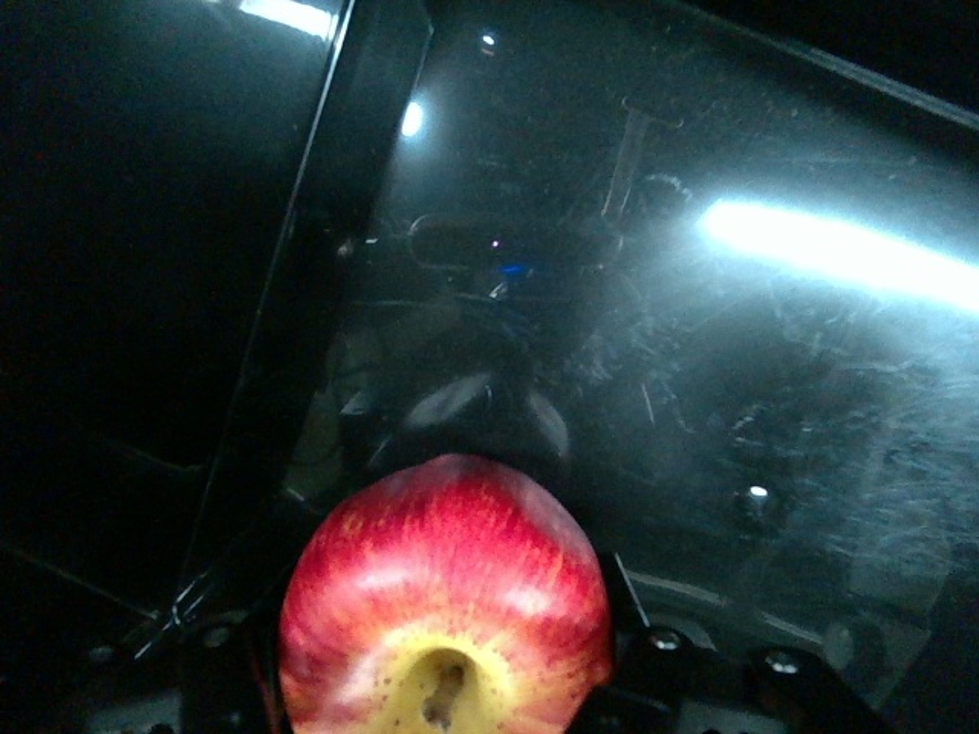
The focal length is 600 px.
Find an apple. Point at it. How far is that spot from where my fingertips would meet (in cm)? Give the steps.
Where the fingertips would meet: at (457, 597), depth ≈ 16.4 cm
Apple: at (442, 597), depth ≈ 10.5 cm
Ahead = object depth - fingertip depth = 10.5 - 16.4 = -5.9 cm
Right of the fingertips ≈ 0.1 cm
Down from the fingertips ≈ -2.3 cm
Distance = √(ahead² + right² + down²) = √((-5.9)² + 0.1² + (-2.3)²) = 6.3 cm
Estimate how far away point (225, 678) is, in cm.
9.8
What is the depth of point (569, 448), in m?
0.168
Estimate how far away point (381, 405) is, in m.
0.170
